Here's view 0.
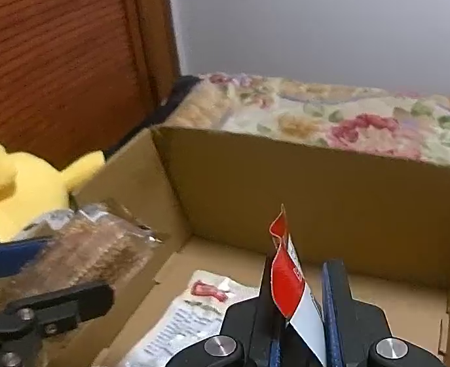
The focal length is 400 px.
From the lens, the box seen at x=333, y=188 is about 1 foot away.
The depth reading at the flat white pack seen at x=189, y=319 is 1 foot.
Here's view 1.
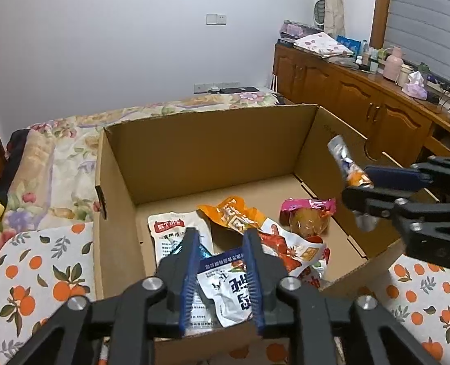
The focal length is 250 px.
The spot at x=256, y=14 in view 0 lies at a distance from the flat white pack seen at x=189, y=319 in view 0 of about 6 feet.
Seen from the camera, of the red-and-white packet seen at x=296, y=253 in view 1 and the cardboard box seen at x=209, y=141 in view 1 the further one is the cardboard box.
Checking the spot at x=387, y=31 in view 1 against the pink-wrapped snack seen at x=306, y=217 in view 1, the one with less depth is the pink-wrapped snack seen at x=306, y=217 in view 1.
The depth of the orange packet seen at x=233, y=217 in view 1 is 1 foot.
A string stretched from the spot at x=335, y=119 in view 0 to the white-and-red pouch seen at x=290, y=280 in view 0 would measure 4 feet.
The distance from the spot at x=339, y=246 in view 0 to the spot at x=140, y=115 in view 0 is 4 feet.
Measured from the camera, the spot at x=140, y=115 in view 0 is 4 feet away.
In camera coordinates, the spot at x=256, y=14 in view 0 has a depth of 7 feet.
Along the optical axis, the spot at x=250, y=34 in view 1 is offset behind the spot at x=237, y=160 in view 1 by 5 feet.
